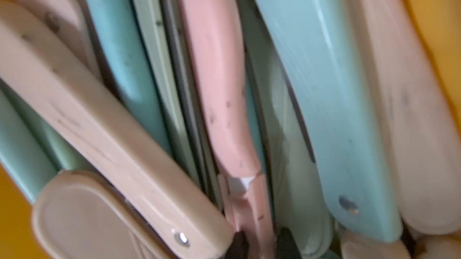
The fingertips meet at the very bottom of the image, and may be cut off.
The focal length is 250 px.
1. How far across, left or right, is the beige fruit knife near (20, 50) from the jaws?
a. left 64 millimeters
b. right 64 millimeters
a
